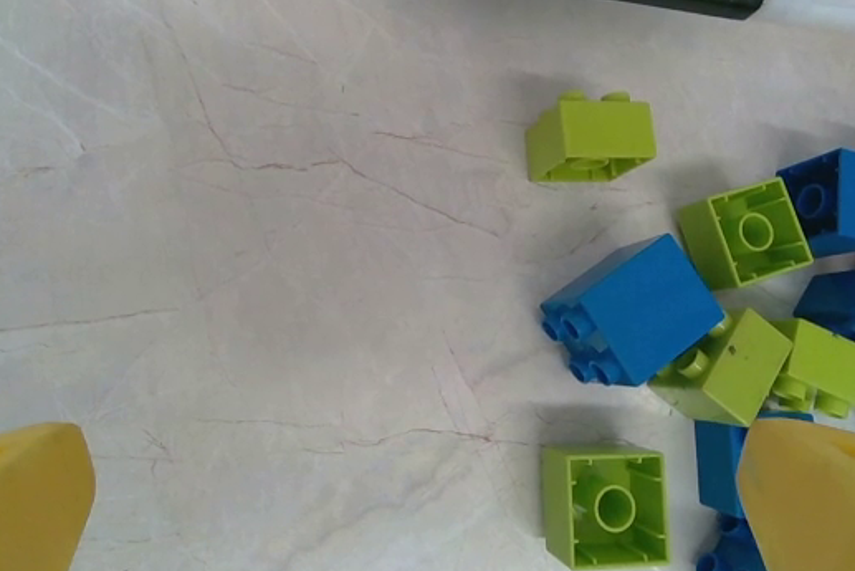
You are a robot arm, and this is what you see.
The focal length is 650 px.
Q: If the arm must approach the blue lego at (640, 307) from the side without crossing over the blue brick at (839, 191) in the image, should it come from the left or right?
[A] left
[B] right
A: A
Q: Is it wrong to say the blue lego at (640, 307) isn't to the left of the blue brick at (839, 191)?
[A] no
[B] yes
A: B
